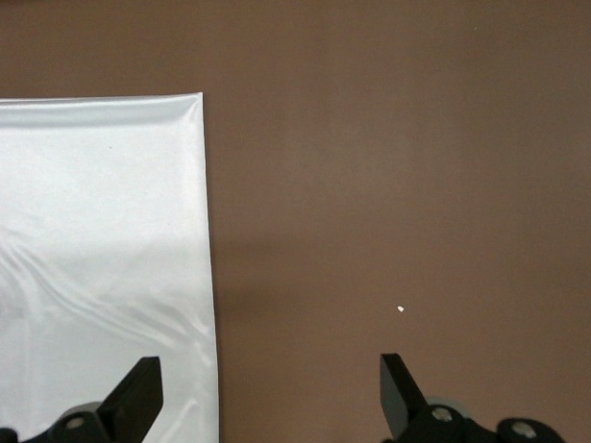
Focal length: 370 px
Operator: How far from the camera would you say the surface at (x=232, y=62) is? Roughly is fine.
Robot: 58 centimeters
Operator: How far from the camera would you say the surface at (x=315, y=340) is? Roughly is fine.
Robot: 60 centimeters
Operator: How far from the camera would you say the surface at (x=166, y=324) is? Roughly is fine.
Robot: 60 centimeters
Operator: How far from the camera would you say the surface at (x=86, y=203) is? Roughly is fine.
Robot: 59 centimeters
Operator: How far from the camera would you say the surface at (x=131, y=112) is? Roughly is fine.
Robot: 58 centimeters
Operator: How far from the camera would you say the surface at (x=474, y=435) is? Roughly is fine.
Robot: 10 centimeters
